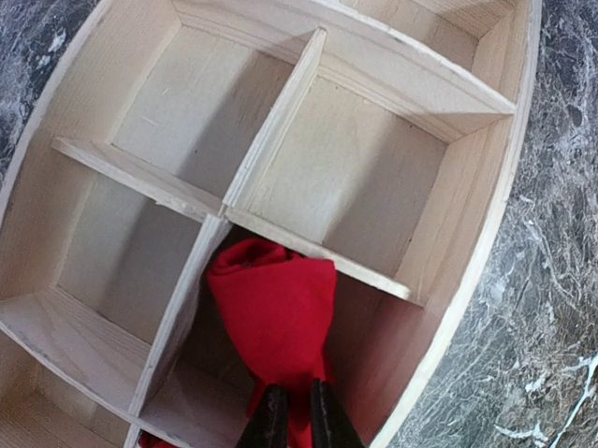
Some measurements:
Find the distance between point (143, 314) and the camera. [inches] approximately 5.2 in
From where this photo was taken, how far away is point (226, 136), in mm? approximately 135 mm
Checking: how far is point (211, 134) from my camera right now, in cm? approximately 13.5 cm
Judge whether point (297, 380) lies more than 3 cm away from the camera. yes
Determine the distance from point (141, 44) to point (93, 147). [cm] approximately 5.1 cm
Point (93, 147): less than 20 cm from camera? yes
